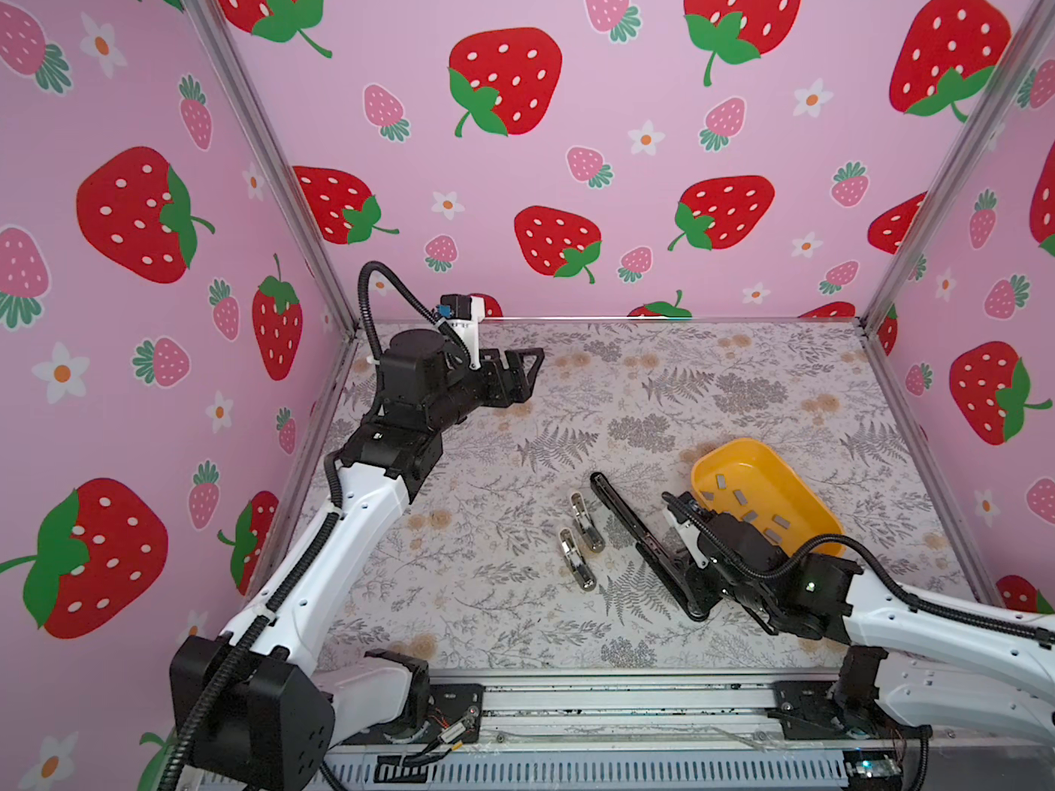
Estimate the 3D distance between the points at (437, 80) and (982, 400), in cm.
104.5
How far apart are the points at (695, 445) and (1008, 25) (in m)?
0.812
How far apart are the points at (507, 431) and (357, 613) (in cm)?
39.1
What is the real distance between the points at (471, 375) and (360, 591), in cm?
44.4
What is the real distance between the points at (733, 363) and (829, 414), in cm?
21.4
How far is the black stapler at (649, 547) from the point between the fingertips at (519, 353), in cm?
38.3
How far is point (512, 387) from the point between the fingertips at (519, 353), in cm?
9.2
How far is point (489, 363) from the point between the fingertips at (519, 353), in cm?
11.2
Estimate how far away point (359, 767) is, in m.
0.720
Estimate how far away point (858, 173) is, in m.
1.008
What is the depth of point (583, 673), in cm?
80.1
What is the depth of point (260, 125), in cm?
89.2
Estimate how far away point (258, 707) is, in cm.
38.8
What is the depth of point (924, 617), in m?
0.509
